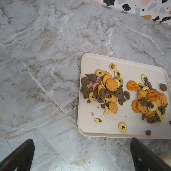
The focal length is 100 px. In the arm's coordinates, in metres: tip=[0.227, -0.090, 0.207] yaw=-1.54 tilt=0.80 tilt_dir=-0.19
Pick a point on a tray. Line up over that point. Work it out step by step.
Tray: at (132, 130)
Where the gripper would land: (67, 128)
Gap right in the image ~ 0.217 m
Gap up in the image ~ -0.008 m
Image right, in the arm's axes = (cos(yaw), sin(yaw)) = (cos(-1.54), sin(-1.54)) = (0.031, -1.000)
Image up, in the arm's axes = (-sin(yaw), cos(yaw)) = (1.000, 0.031)
Move = gap right * image right + gap up * image up = 0.217 * (0.031, -1.000) + (-0.008) * (1.000, 0.031) = (-0.001, -0.217) m
Goal = tip + move = (0.227, -0.090) + (-0.001, -0.217) = (0.226, -0.307) m
Distance to move = sqrt((-0.001)**2 + (-0.217)**2) = 0.217 m
Lined up already (within 0.02 m)? 0.217 >= 0.02, so no
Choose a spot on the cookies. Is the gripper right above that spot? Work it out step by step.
Cookies: at (108, 90)
Where the gripper would land: (67, 128)
Gap right in the image ~ 0.131 m
Gap up in the image ~ 0.112 m
Image right, in the arm's axes = (cos(yaw), sin(yaw)) = (cos(-1.54), sin(-1.54)) = (0.031, -1.000)
Image up, in the arm's axes = (-sin(yaw), cos(yaw)) = (1.000, 0.031)
Move = gap right * image right + gap up * image up = 0.131 * (0.031, -1.000) + 0.112 * (1.000, 0.031) = (0.116, -0.128) m
Goal = tip + move = (0.227, -0.090) + (0.116, -0.128) = (0.343, -0.218) m
Distance to move = sqrt(0.116**2 + (-0.128)**2) = 0.173 m
Lined up (within 0.02 m)? 0.173 >= 0.02, so no
